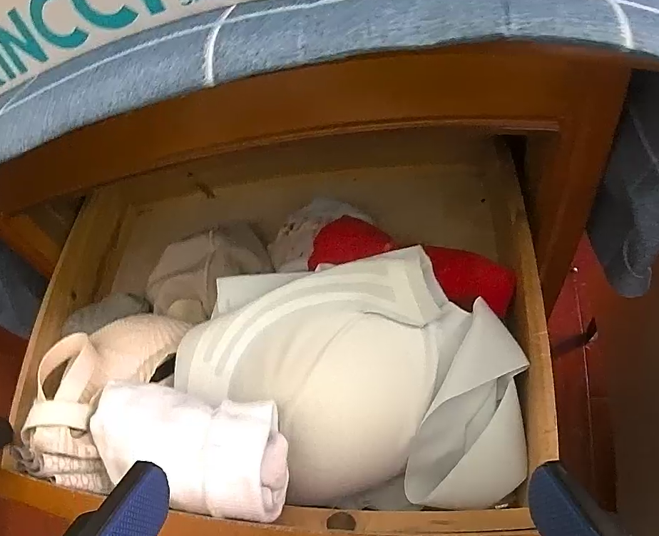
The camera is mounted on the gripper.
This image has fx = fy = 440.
Input: Estimate depth: the blue cloth at (351,24).
Output: 4.3 in.
Input: please estimate depth for point (166,32)
Output: 5.1 in.
Input: How far is point (79,217) from the blue cloth at (351,24)?
Output: 13.0 in.
Input: Work out how far point (79,217) is from the camera's viewpoint.
Output: 13.7 in.
Input: Between point (256,56) and point (23,255), what's closest to the camera?
Output: Point (256,56).
Input: what depth is point (92,105) at
Output: 5.1 in.
